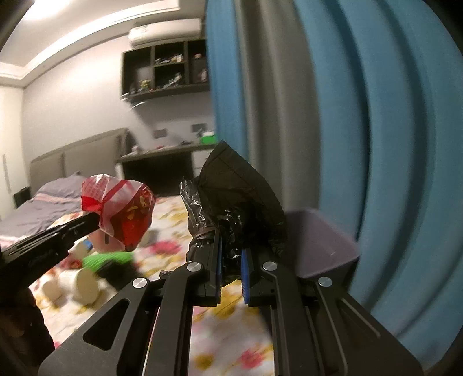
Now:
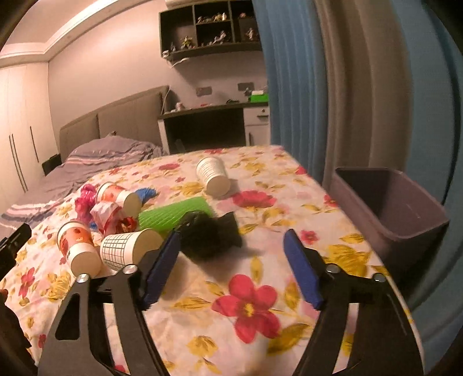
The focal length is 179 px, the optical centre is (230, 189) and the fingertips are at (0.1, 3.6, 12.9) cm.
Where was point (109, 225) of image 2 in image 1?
[66, 263]
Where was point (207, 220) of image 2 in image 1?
[116, 265]
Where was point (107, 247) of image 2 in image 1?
[62, 279]
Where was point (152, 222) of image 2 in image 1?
[91, 265]
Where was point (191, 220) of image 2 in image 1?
[106, 265]
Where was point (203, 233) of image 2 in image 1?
[116, 273]
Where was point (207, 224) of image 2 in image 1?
[117, 267]
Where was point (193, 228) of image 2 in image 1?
[108, 270]
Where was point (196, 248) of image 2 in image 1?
[112, 283]
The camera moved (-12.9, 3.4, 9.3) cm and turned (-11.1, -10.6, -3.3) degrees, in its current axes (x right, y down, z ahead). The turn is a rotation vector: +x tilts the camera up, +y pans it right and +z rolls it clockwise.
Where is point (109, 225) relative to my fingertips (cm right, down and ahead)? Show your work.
Match in image 1: (66, 263)
Lens distortion: too large to triangulate
Depth ≈ 22.9 cm
Right of the camera ≈ -18.9 cm
Down from the camera ≈ 5.6 cm
Offset = (right, down, depth) - fingertips = (-18.9, 5.6, 22.9) - (0.1, 3.6, 12.9) = (-19.0, 2.0, 10.0) cm
Between the fingers? no
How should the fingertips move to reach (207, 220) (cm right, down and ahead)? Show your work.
Match in image 1: (116, 265)
Lens distortion: too large to triangulate
Depth ≈ 20.8 cm
Right of the camera = (x - centre x) · depth / focal length = (207 - 230) · 20.8 / 179 = -2.7 cm
Down from the camera = (y - centre y) · depth / focal length = (220 - 189) · 20.8 / 179 = 3.6 cm
Offset = (right, down, depth) - fingertips = (-2.7, 3.6, 20.8) - (0.1, 3.6, 12.9) = (-2.8, 0.0, 7.9) cm
Between the fingers? no
